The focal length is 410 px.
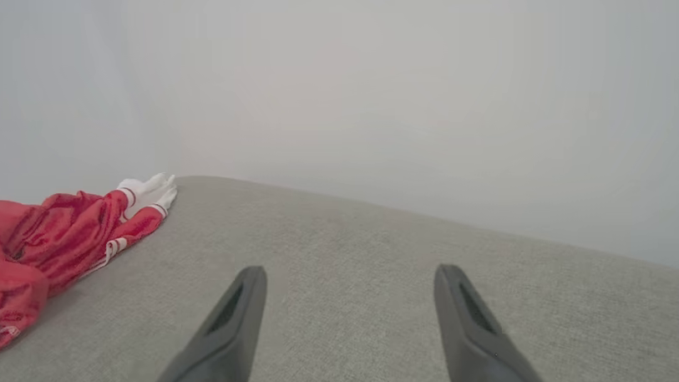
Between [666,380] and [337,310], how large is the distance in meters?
0.209

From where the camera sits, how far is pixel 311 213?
454mm

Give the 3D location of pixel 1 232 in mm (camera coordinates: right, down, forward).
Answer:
(-294, 36, 355)

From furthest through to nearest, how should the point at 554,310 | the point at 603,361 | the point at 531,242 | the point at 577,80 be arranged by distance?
the point at 577,80
the point at 531,242
the point at 554,310
the point at 603,361

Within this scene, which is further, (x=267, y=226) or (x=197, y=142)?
(x=197, y=142)

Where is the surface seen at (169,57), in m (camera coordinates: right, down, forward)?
(-0.306, -0.240, 0.754)

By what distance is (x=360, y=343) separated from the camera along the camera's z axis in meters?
0.282

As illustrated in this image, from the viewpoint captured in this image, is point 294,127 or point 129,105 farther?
point 129,105

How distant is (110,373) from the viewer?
0.297m

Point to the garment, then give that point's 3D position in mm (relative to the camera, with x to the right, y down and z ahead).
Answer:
[40,257], at (-273, 61, 373)

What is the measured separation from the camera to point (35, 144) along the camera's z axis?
2.687ft

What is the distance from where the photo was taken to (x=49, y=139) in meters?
0.838

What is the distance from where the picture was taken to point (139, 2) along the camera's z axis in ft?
2.397

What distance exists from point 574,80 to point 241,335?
0.450 metres

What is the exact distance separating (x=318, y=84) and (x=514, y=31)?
0.877 ft

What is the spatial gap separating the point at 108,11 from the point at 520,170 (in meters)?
0.785

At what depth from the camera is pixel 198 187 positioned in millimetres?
571

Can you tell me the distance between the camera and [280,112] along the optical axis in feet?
2.170
